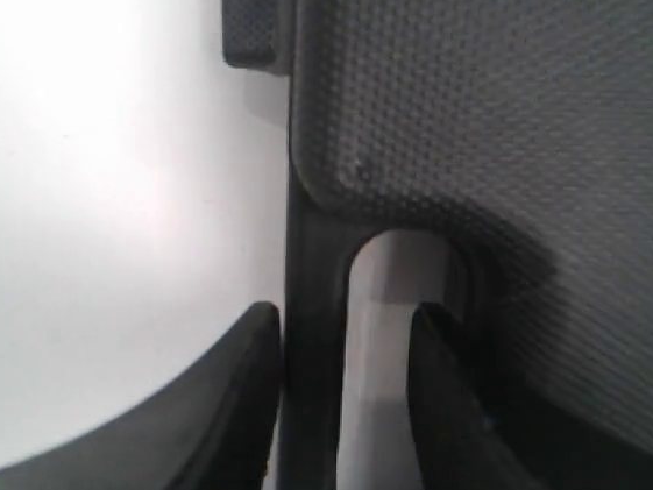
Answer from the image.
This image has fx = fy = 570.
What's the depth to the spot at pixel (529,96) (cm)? 8.7 cm or so.
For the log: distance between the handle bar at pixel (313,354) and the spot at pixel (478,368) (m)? ~0.037 m
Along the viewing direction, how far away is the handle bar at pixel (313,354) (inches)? About 4.5 in.
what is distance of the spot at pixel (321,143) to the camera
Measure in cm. It's 9.0 cm away.
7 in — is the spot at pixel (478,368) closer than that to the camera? yes
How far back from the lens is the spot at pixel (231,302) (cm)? Depth: 16.2 cm.
